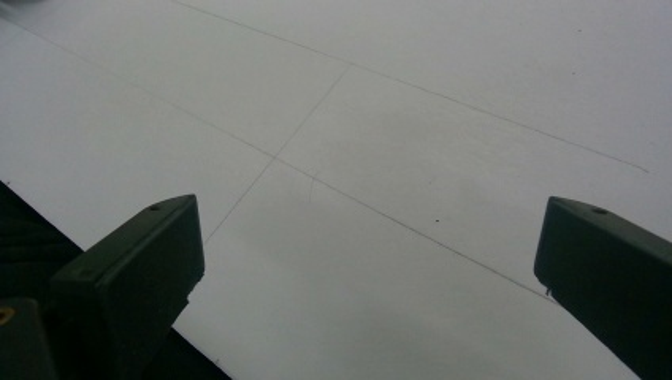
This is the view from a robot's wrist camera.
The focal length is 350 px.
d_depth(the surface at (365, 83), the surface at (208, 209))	3.2 centimeters.
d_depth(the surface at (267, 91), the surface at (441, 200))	5.4 centimeters.
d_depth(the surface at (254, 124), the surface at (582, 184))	4.8 centimeters.
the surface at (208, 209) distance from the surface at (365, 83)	13.5 centimeters.
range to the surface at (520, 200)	18.8 centimeters.
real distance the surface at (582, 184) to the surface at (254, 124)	20.2 centimeters.
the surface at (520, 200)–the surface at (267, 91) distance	18.0 centimeters.
